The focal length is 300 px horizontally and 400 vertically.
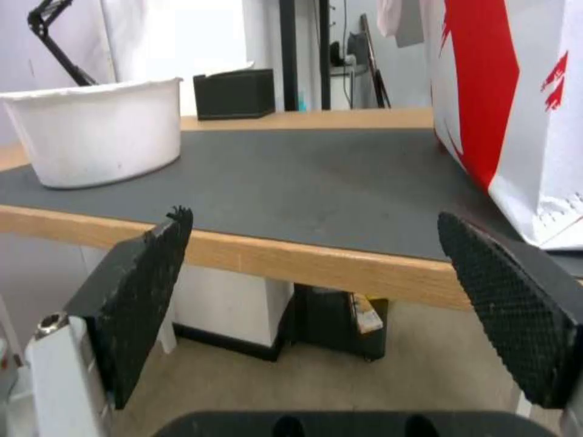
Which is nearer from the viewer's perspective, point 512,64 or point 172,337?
point 512,64

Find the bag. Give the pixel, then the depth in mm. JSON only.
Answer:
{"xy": [517, 103], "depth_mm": 182}

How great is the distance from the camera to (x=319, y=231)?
0.24m

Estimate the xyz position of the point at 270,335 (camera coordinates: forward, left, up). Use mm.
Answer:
(1232, 94, -349)

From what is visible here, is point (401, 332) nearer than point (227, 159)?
No

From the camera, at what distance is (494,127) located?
0.20 metres

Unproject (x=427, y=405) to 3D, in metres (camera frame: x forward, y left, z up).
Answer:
(1.079, -0.491, -0.499)

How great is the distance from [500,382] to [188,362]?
126.9cm

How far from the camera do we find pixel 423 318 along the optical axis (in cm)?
142.0

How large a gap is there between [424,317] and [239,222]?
1.39m

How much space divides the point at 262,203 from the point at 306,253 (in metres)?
0.10

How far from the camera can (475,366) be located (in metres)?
1.21

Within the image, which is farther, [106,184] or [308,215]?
[106,184]

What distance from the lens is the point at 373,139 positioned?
483 millimetres

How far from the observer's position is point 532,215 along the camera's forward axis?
0.19m

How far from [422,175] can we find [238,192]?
0.667ft

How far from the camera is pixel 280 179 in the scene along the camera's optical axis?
35.4cm

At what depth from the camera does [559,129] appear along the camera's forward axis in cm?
17.2
